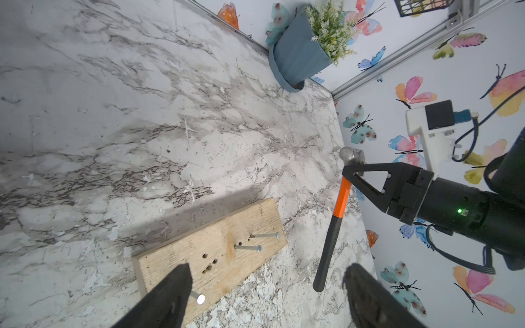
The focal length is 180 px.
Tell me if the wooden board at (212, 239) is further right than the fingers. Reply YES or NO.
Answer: NO
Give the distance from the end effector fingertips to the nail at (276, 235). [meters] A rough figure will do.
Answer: 0.17 meters
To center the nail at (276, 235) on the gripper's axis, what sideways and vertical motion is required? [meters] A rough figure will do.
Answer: 0.02 meters right, then 0.11 meters down
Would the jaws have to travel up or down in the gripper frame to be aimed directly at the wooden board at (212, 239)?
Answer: down
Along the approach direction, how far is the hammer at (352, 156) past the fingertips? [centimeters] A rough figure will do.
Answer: 18 centimeters
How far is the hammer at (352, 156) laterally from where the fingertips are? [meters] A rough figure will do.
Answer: 0.13 meters right
